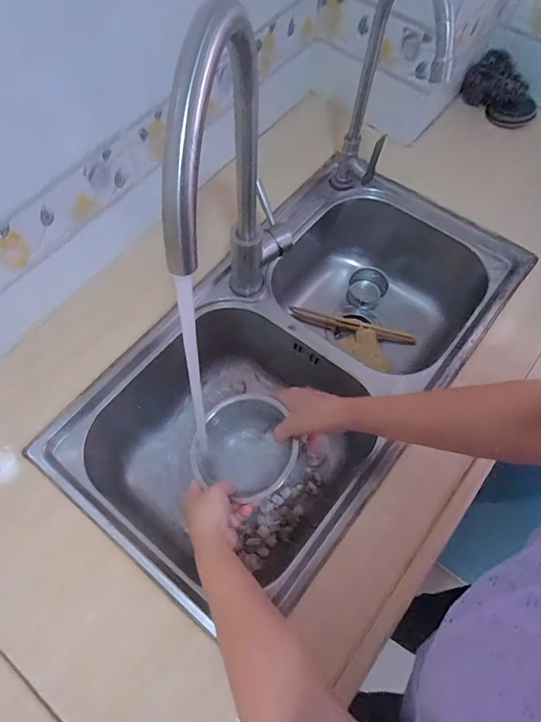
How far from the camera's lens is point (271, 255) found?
23.80 inches

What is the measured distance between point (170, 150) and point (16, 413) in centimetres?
43.8

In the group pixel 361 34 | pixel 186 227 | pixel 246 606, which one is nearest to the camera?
pixel 186 227

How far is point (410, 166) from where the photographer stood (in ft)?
2.708

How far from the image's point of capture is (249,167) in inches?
19.14

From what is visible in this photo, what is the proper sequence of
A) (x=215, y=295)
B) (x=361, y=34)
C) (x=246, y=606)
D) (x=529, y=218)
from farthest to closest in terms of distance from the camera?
(x=529, y=218)
(x=361, y=34)
(x=215, y=295)
(x=246, y=606)

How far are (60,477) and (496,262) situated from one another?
2.288 feet

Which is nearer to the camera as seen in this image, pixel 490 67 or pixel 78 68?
pixel 490 67

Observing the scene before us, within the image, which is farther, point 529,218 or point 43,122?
point 43,122

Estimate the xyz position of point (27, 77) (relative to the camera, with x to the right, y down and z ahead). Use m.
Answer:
(-0.514, -0.589, 0.902)

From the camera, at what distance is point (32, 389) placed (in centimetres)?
55.5

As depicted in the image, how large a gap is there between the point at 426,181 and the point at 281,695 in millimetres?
858

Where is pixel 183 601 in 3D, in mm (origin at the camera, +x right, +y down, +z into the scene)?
(-95, 265, 423)

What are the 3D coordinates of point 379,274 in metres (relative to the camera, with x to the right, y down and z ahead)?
(0.200, -0.158, 0.817)

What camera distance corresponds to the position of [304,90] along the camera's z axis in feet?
2.694

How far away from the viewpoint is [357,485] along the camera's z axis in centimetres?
53.6

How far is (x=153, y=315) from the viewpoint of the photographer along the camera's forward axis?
23.22 inches

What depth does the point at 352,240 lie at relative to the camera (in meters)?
0.790

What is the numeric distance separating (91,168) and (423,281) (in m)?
0.571

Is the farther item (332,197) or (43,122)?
(43,122)

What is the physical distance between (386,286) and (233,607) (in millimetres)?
638

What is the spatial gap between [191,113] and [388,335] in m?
0.598

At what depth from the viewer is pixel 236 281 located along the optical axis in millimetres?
631
